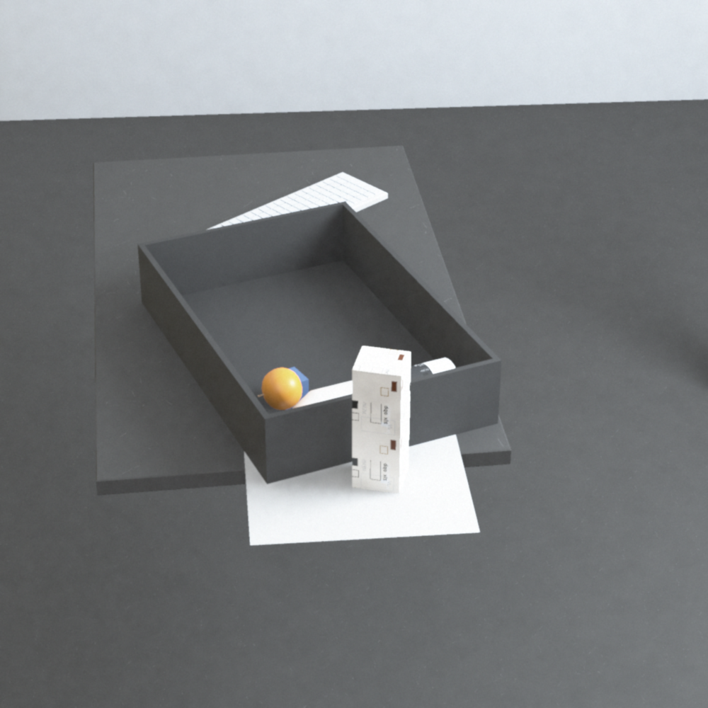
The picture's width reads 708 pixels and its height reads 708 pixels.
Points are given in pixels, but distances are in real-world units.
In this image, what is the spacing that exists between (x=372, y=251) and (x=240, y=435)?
52.7 centimetres

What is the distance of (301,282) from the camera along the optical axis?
3.200 meters

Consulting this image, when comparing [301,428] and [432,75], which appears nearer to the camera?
[301,428]

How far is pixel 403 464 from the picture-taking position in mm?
2665

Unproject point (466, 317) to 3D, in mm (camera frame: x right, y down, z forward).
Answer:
(285, -92, 4424)

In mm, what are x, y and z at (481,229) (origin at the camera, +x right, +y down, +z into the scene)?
(352, -344, 4825)

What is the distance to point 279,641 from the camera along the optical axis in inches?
133.45

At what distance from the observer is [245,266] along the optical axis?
3185 mm

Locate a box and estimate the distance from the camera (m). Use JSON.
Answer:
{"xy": [380, 419], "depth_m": 2.594}

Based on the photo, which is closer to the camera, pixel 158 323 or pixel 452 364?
pixel 452 364

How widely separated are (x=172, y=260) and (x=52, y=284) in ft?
4.986

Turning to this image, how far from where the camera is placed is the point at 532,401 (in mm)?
4099

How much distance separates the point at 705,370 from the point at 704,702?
3.796ft

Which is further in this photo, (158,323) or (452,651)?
(452,651)

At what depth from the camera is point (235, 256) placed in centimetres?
316.5

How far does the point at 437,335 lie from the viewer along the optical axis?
2939 mm

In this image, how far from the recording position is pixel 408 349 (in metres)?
3.004

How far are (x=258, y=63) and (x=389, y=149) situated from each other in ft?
5.931
